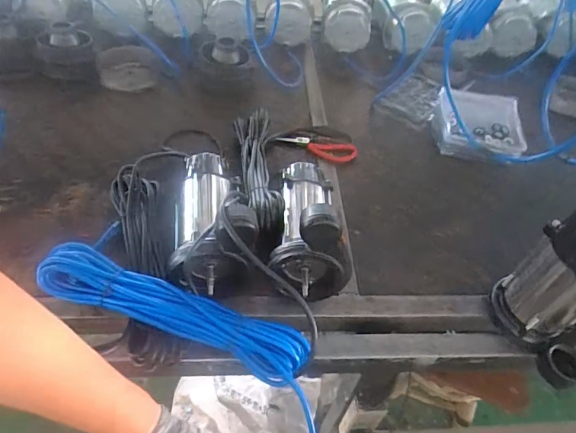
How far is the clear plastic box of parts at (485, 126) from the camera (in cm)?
92.4
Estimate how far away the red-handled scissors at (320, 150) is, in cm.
89.6
